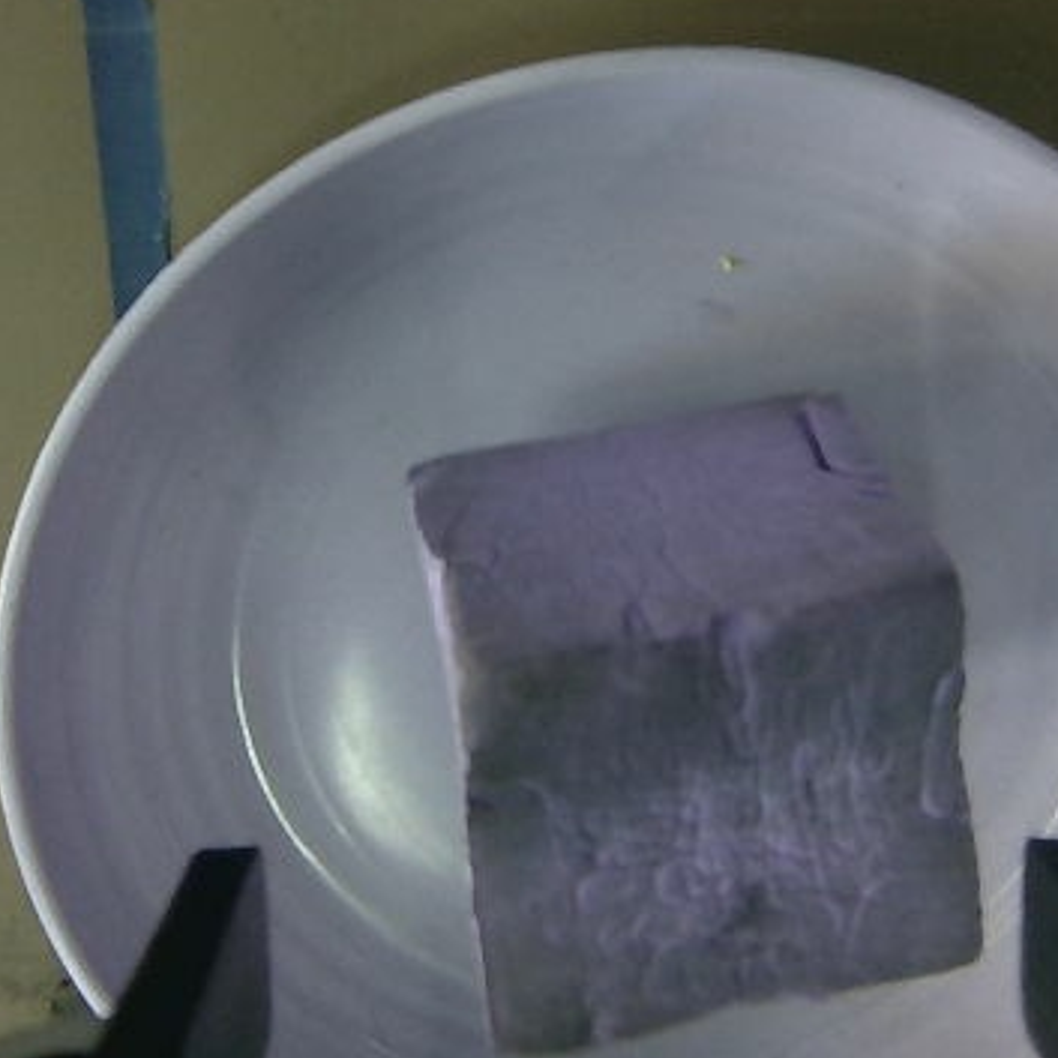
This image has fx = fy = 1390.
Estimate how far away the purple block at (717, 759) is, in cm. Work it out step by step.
Real size ≈ 7.1 cm
Endpoints: (667, 420), (754, 1000)
Apparent size = √((754 − 667)² + (1000 − 420)²) = 586 px
Depth = focal length × real size ÷ apparent size = 1390 × 7.1 ÷ 586 = 16.8 cm
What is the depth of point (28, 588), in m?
0.196
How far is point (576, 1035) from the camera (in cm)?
16.3
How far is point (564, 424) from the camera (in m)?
0.216
